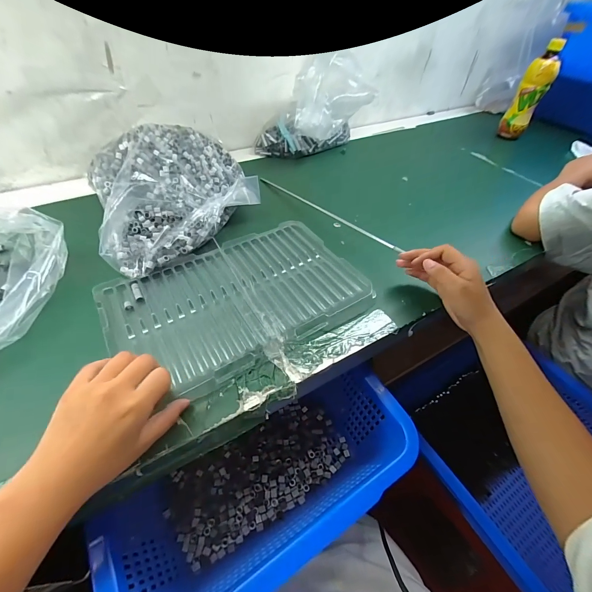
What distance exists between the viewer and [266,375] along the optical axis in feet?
1.033

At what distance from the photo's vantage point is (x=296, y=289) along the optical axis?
0.394m

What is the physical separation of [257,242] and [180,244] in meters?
0.112

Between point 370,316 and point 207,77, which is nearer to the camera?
point 370,316

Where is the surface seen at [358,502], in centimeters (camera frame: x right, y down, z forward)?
(6.6, 21.8, 31.1)

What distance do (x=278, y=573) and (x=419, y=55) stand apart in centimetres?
105.1

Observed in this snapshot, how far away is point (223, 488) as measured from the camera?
1.327 ft

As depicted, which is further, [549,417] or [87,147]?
[87,147]

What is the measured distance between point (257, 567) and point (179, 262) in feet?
1.169

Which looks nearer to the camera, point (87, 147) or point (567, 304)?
point (87, 147)

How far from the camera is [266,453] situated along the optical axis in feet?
1.407

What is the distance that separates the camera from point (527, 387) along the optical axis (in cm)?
31.8

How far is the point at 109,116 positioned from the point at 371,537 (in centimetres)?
82.2

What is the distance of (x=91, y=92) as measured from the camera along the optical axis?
1.672 ft

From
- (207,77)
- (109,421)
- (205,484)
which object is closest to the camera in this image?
(109,421)

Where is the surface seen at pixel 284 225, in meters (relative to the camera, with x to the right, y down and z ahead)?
(-0.019, -0.115, 0.479)

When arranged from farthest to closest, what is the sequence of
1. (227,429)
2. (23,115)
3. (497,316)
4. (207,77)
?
(207,77) > (23,115) > (497,316) > (227,429)

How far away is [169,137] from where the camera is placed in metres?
0.499

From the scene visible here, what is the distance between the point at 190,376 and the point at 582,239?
1.887 feet

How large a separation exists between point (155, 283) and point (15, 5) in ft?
1.480

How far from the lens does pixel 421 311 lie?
1.263ft

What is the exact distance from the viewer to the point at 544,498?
0.294 metres

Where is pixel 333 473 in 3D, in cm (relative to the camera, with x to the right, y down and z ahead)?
(5.3, 25.5, 42.3)
